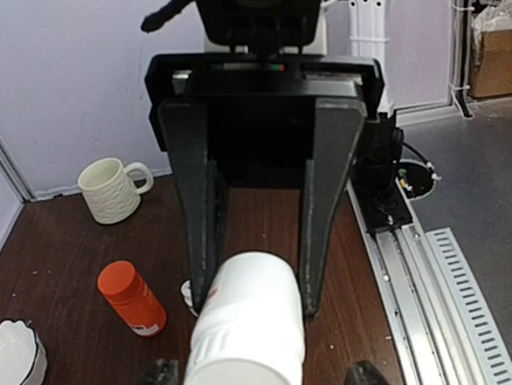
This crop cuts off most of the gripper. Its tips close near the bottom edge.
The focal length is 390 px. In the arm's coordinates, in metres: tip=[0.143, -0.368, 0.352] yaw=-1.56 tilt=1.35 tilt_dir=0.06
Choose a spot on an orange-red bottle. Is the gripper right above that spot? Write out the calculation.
Orange-red bottle: at (122, 284)
Going straight down, the gripper lands at: (263, 380)
Offset right in the picture ≈ -0.221 m
Offset up in the picture ≈ 0.223 m
Picture right, in the arm's axes = (cos(yaw), sin(yaw)) = (cos(-1.56), sin(-1.56)) = (0.011, -1.000)
Picture up, in the arm's axes = (-sin(yaw), cos(yaw)) = (1.000, 0.011)
Move = offset right × picture right + offset up × picture up = -0.221 × (0.011, -1.000) + 0.223 × (1.000, 0.011) = (0.221, 0.223) m
New position = tip + move = (0.143, -0.368) + (0.221, 0.223) = (0.364, -0.145) m
Length of the move = √(0.221² + 0.223²) = 0.314 m
Lined up (within 0.02 m)? 0.314 ≥ 0.02, so no
